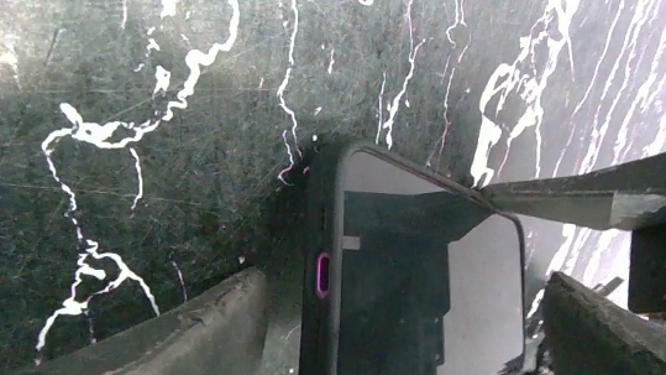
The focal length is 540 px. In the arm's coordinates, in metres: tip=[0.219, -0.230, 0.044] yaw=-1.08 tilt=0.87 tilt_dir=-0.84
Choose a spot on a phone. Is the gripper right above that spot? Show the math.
Phone: at (412, 308)
Going straight down, the gripper lands at: (397, 275)
Gap right in the picture ~ 0.003 m
Gap up in the picture ~ -0.014 m
Picture right, in the arm's axes = (cos(yaw), sin(yaw)) = (cos(-1.08), sin(-1.08)) = (0.471, -0.882)
Picture up, in the arm's axes = (-sin(yaw), cos(yaw)) = (0.882, 0.471)
Move = gap right * picture right + gap up * picture up = 0.003 * (0.471, -0.882) + (-0.014) * (0.882, 0.471) = (-0.011, -0.009) m
New position = tip + move = (0.219, -0.230) + (-0.011, -0.009) = (0.208, -0.239) m
Distance to move = sqrt((-0.011)**2 + (-0.009)**2) = 0.014 m
Lined up (within 0.02 m)? 0.014 < 0.02, so yes
